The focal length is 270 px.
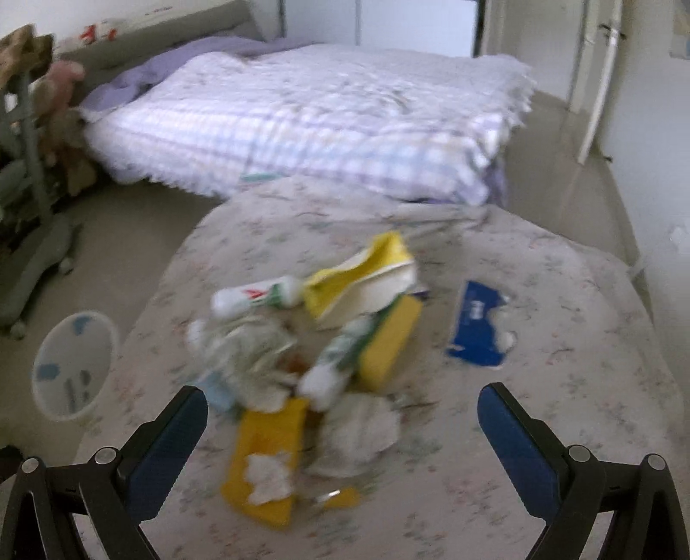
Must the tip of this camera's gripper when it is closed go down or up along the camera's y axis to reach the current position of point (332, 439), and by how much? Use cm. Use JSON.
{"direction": "down", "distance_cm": 9.4}

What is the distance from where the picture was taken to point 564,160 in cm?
127.4

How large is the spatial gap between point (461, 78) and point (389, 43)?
5.259ft

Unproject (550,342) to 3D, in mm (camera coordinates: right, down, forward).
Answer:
(260, 71, 303)

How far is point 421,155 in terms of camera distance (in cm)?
35.7

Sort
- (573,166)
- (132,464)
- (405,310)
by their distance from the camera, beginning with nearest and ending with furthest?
(132,464) < (405,310) < (573,166)

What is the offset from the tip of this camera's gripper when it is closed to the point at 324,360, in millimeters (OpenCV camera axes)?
(-20, 28, 120)

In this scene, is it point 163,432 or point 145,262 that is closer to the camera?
point 163,432

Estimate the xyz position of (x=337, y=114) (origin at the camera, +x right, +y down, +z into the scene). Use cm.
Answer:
(-1.6, -29.7, 44.3)

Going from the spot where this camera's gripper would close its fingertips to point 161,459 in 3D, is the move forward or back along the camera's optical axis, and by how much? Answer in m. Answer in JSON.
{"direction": "back", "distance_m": 0.067}

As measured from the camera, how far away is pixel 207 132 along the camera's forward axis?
53.0cm

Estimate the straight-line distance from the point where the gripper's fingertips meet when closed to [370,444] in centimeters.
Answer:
13.1

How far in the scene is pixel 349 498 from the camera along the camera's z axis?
0.667 ft

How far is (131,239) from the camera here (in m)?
0.944

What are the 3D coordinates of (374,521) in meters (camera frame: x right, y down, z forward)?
(0.024, 0.201, 0.189)

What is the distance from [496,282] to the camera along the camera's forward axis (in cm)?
36.5

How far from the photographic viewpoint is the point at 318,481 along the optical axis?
0.707ft

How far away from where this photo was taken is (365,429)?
22.6cm

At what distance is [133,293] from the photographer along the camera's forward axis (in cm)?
76.0

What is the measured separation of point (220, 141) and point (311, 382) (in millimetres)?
543

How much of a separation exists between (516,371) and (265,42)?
1.547m

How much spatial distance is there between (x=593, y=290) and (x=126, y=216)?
5.382ft

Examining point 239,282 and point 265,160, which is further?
point 265,160

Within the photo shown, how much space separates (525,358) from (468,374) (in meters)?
0.082

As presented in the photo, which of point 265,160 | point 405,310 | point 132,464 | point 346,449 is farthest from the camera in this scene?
point 265,160

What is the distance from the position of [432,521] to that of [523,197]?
1.249m

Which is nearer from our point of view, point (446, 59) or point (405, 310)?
point (405, 310)
